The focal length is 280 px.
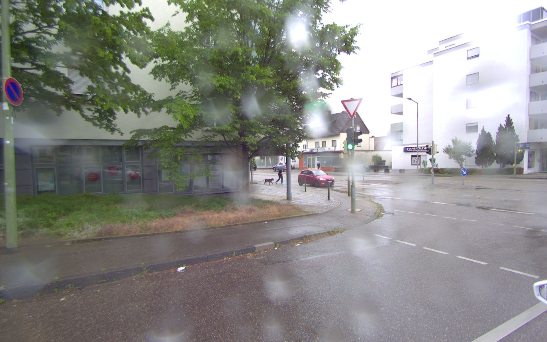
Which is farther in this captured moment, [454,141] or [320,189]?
[454,141]

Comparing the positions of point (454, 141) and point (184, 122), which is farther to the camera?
point (454, 141)

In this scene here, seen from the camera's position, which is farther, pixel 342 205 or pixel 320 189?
pixel 320 189

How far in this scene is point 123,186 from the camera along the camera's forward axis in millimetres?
10864

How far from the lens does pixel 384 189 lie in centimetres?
1959

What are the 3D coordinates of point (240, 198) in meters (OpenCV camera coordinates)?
(-1.22, 0.86, 9.79)

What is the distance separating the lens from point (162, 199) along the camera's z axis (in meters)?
9.04

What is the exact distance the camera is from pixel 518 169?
94.5 feet

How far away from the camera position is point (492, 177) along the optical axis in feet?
79.0

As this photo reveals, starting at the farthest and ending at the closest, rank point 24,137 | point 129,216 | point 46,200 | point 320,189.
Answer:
point 320,189 > point 24,137 > point 46,200 > point 129,216

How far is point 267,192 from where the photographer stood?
1751 cm

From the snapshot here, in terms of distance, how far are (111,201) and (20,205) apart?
7.73 feet

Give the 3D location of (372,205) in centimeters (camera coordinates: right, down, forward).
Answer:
(413, 135, 1201)

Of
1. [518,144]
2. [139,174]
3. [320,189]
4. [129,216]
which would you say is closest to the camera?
[129,216]

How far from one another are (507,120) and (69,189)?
3661 centimetres

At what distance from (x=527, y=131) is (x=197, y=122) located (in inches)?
1396

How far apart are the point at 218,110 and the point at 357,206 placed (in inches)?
282

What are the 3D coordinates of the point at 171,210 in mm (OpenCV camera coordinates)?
(-2687, 920, 7207)

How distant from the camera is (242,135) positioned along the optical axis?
9.43 meters

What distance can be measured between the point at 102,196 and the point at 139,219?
3754mm

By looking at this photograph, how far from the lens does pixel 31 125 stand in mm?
9219

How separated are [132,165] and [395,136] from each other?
41478 mm

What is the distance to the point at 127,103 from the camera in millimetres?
6733
